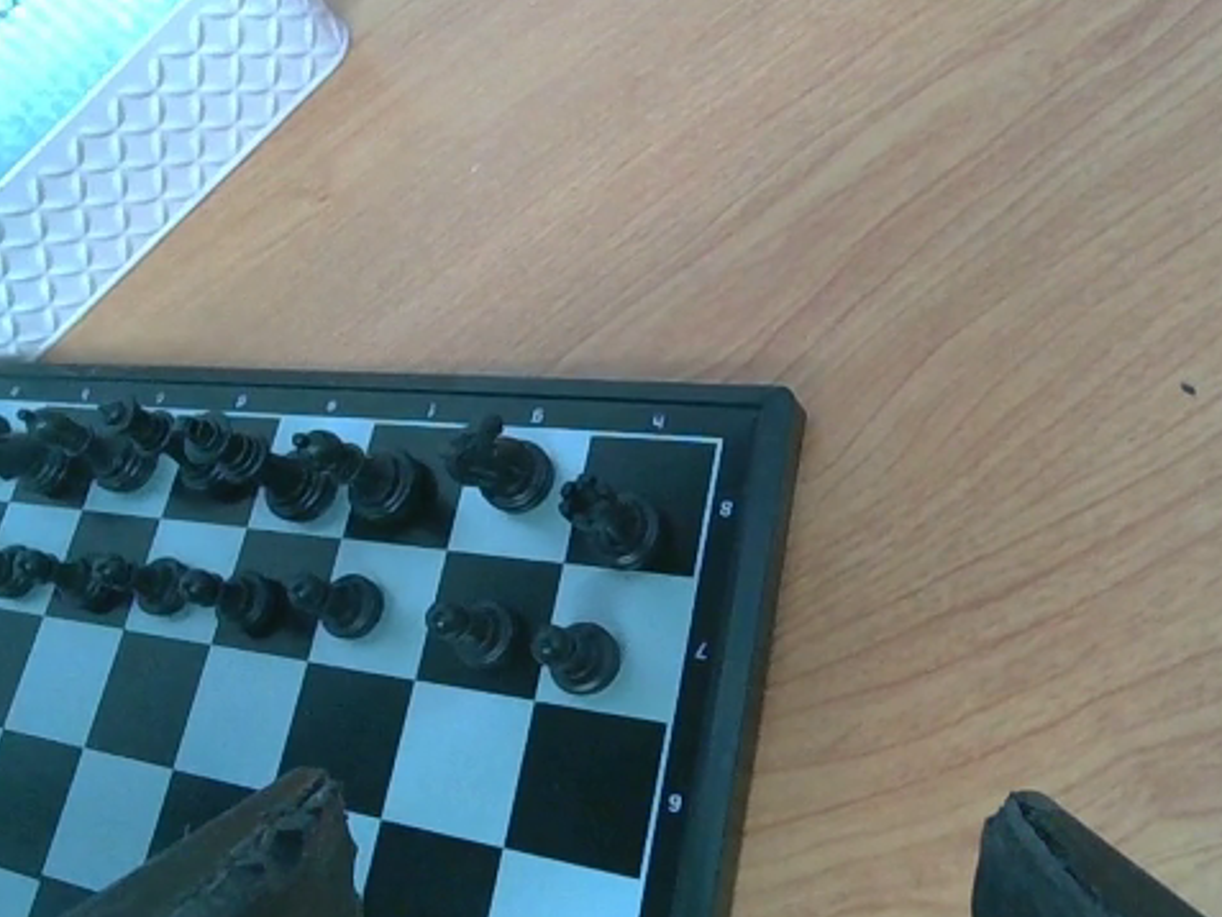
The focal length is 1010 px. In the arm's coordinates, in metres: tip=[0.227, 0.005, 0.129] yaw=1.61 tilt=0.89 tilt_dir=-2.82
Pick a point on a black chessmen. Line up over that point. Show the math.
Black chessmen: at (511, 470)
Going straight down, the gripper lands at: (874, 844)
Offset right in the picture ~ -0.071 m
Offset up in the picture ~ 0.080 m
Picture right, in the arm's axes = (cos(yaw), sin(yaw)) = (cos(1.61), sin(1.61)) = (-0.039, 0.999)
Picture up, in the arm's axes = (-sin(yaw), cos(yaw)) = (-0.999, -0.039)
Move = offset right * picture right + offset up * picture up = -0.071 * (-0.039, 0.999) + 0.080 * (-0.999, -0.039) = (-0.077, -0.074) m
New position = tip + move = (0.227, 0.005) + (-0.077, -0.074) = (0.150, -0.069) m
Distance to move = sqrt((-0.077)**2 + (-0.074)**2) = 0.107 m
Already lined up (within 0.02 m)? 0.107 >= 0.02, so no
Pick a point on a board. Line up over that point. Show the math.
Board: at (32, 744)
Going straight down, the gripper lands at: (874, 844)
Offset right in the picture ~ -0.218 m
Offset up in the picture ~ 0.026 m
Picture right, in the arm's axes = (cos(yaw), sin(yaw)) = (cos(1.61), sin(1.61)) = (-0.039, 0.999)
Picture up, in the arm's axes = (-sin(yaw), cos(yaw)) = (-0.999, -0.039)
Move = offset right * picture right + offset up * picture up = -0.218 * (-0.039, 0.999) + 0.026 * (-0.999, -0.039) = (-0.017, -0.219) m
New position = tip + move = (0.227, 0.005) + (-0.017, -0.219) = (0.210, -0.214) m
Distance to move = sqrt((-0.017)**2 + (-0.219)**2) = 0.220 m
Already lined up (within 0.02 m)? 0.220 >= 0.02, so no
